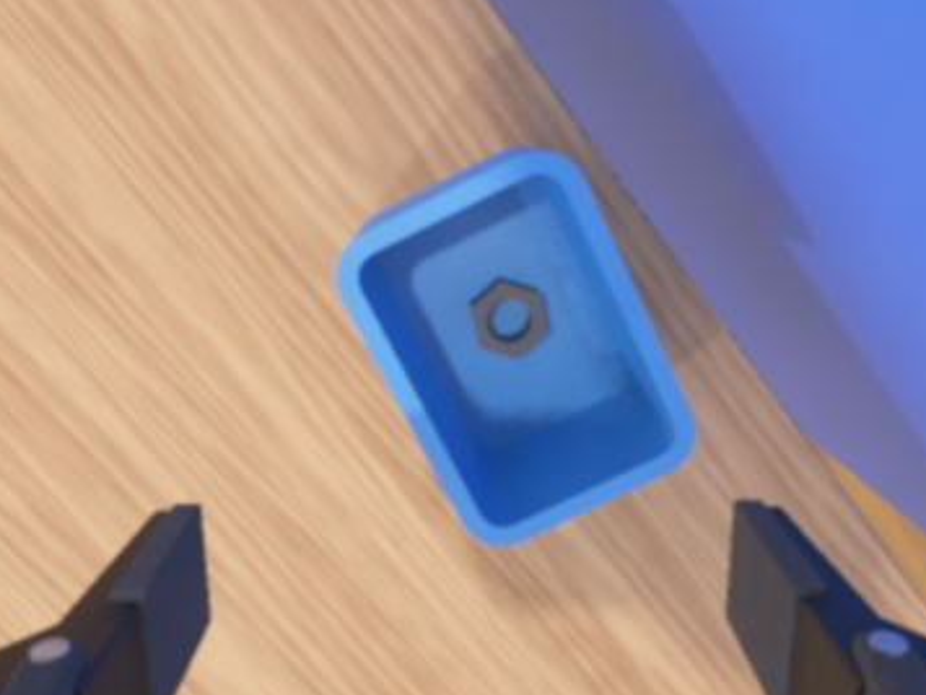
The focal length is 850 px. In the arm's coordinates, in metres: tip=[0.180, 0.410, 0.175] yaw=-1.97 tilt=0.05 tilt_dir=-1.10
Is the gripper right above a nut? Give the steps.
Nut: at (520, 338)
Spot straight below the gripper: (449, 299)
Gap right in the image ≈ 0.032 m
Gap up in the image ≈ -0.016 m
Image right, in the arm's axes = (cos(yaw), sin(yaw)) = (cos(-1.97), sin(-1.97)) = (-0.389, -0.921)
Image up, in the arm's axes = (-sin(yaw), cos(yaw)) = (0.921, -0.389)
Move = gap right × image right + gap up × image up = 0.032 × (-0.389, -0.921) + (-0.016) × (0.921, -0.389) = (-0.027, -0.023) m
Goal = tip + move = (0.180, 0.410) + (-0.027, -0.023) = (0.153, 0.387) m
Distance to move = √((-0.027)² + (-0.023)²) = 0.035 m
Lined up (within 0.02 m)? 0.035 ≥ 0.02, so no
